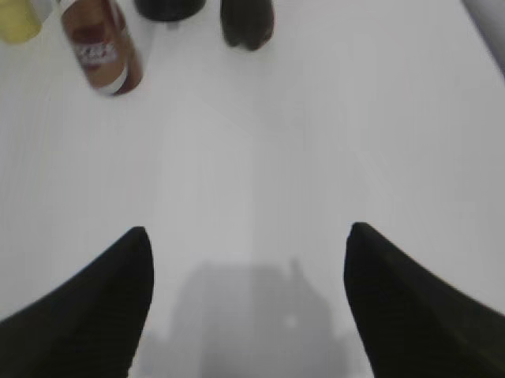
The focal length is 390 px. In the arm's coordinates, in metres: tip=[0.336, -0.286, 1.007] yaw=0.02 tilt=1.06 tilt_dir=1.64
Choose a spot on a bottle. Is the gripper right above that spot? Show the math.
Bottle: pixel (95, 29)
Where the gripper would land: (269, 355)
Offset right in the image ≈ -0.123 m
Offset up in the image ≈ 0.227 m
Image right, in the arm's axes = (cos(yaw), sin(yaw)) = (cos(0.02), sin(0.02)) = (1.000, 0.020)
Image up, in the arm's axes = (-sin(yaw), cos(yaw)) = (-0.020, 1.000)
Move = offset right · image right + offset up · image up = -0.123 · (1.000, 0.020) + 0.227 · (-0.020, 1.000) = (-0.128, 0.225) m
New position = tip + move = (0.336, -0.286) + (-0.128, 0.225) = (0.208, -0.061) m
Length of the move = √((-0.128)² + 0.225²) = 0.259 m
Lined up (within 0.02 m)? 0.259 ≥ 0.02, so no
